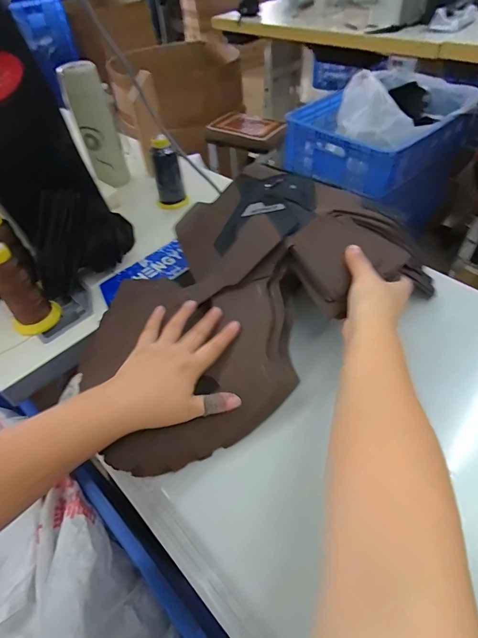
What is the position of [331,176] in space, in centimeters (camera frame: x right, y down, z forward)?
(28.6, -44.2, 111.6)

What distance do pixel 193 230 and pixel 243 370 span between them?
21.4 centimetres

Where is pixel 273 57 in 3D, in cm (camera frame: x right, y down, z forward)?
(16.5, -124.2, 170.9)

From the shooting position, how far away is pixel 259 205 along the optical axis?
0.457 metres

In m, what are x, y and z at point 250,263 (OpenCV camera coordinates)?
(0.014, -0.069, 0.442)

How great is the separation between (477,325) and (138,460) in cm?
47.4

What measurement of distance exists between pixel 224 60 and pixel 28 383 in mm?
1883

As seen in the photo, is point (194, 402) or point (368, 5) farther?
point (368, 5)

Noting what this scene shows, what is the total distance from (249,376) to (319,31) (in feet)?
5.812

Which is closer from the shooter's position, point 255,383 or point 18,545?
point 255,383

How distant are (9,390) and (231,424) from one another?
276mm

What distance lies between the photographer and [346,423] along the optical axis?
279 mm

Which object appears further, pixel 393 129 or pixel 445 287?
pixel 393 129

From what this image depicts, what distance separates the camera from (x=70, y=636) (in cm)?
37.8

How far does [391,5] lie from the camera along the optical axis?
52.54 inches

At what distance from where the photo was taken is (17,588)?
1.440 feet

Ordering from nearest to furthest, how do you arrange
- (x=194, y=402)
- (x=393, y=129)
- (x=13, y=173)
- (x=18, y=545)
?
(x=194, y=402), (x=18, y=545), (x=13, y=173), (x=393, y=129)

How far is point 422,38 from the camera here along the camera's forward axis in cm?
130.9

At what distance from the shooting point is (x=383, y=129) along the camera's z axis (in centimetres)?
105.7

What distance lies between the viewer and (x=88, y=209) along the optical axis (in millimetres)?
487

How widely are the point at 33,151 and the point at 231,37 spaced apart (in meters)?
1.725

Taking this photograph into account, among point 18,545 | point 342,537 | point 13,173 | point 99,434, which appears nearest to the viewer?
point 342,537

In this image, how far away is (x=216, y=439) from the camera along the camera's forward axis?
378 millimetres
